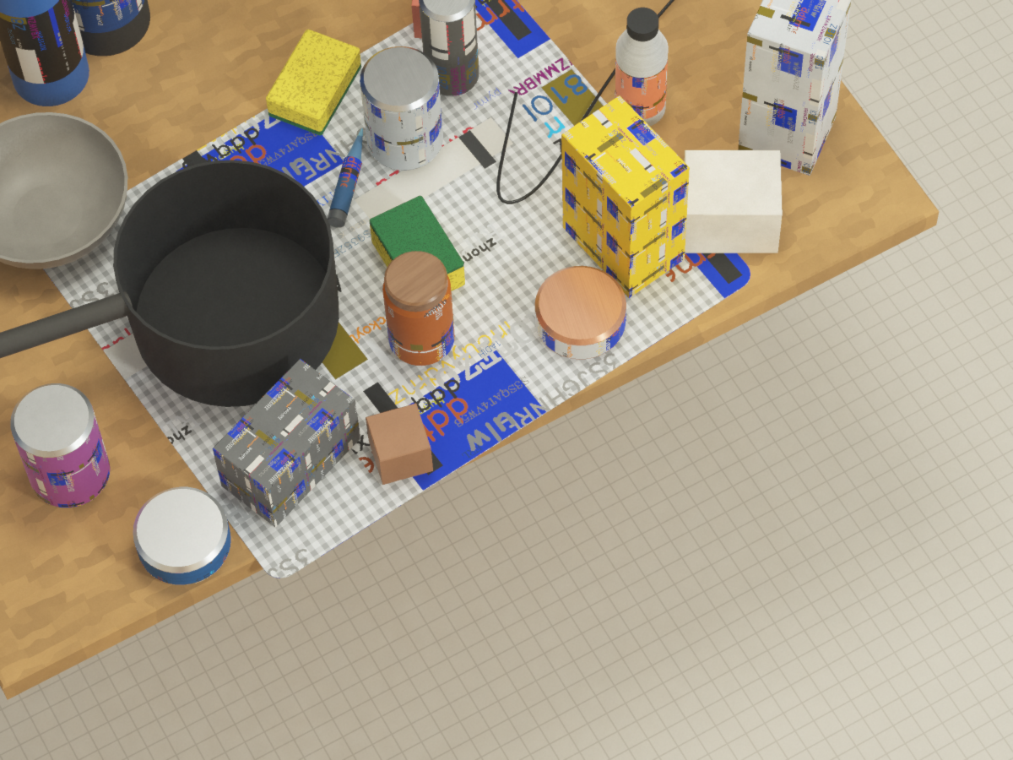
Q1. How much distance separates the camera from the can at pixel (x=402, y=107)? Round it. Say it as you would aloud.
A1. Two hundred seventy-eight centimetres

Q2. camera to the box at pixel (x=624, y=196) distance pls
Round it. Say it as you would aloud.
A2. Two hundred sixty-seven centimetres

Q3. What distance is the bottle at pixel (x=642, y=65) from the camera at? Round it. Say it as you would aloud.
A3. Two hundred eighty-one centimetres

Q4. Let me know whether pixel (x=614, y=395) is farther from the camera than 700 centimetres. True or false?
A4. False

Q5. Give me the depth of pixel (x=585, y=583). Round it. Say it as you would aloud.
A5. Three hundred thirty-three centimetres

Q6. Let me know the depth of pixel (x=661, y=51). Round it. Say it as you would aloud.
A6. Two hundred eighty-one centimetres

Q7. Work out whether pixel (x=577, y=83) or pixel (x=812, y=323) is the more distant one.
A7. Pixel (x=812, y=323)

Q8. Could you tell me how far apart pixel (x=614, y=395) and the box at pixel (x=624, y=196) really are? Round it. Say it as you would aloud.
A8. Seventy-nine centimetres

